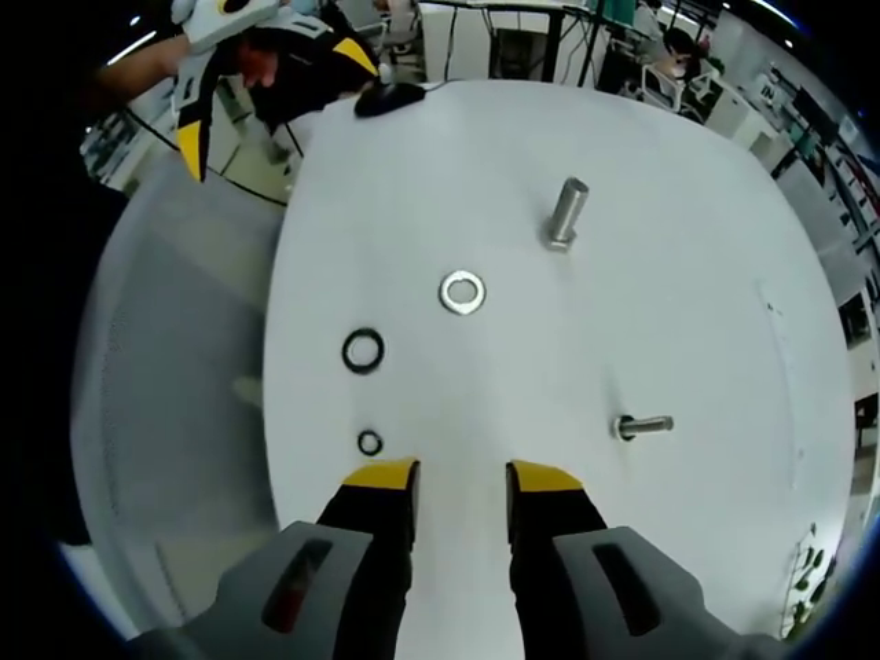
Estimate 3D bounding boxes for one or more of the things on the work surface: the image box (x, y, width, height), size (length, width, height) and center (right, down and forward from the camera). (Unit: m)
1. metal bolt: [613, 415, 61, 26]; [0.015, 0.014, 0.061]; [0.125, 0.061, 0.146] m
2. metal bolt: [544, 177, 44, 75]; [0.022, 0.021, 0.066]; [0.095, -0.085, 0.199] m

